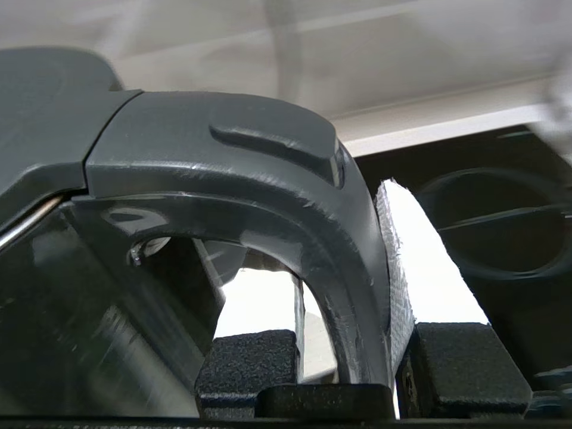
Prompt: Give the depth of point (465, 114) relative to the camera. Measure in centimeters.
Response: 63.8 centimeters

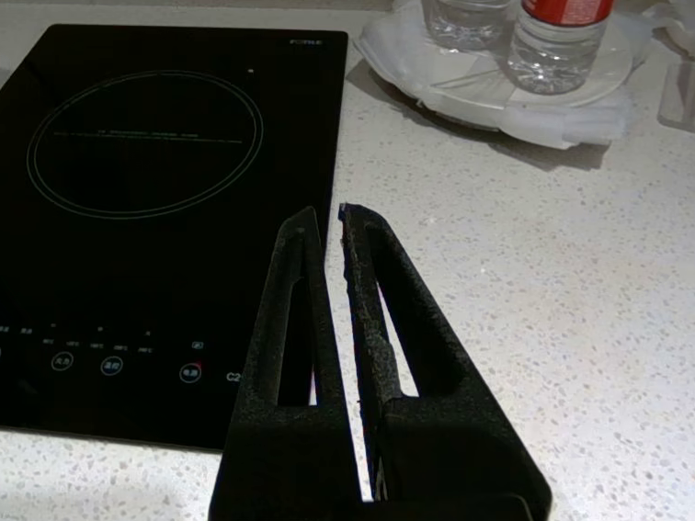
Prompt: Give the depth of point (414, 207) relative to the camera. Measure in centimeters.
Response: 44.0 centimeters

